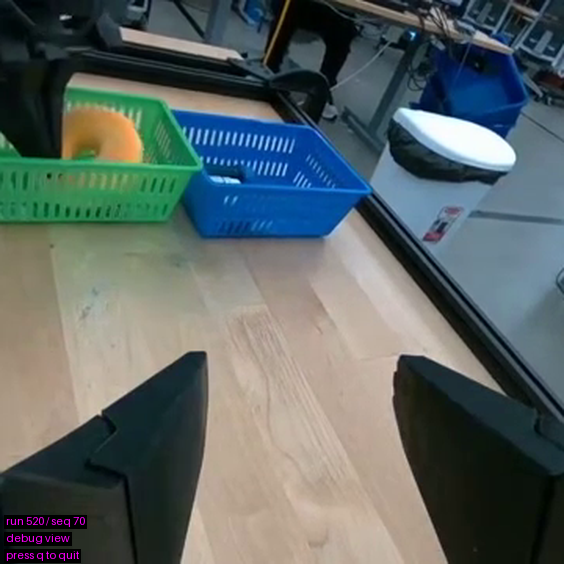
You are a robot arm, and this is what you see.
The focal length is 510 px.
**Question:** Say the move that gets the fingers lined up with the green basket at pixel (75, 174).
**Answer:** 126 mm to the left, 7 mm up

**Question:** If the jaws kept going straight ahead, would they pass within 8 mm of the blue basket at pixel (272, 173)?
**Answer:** no

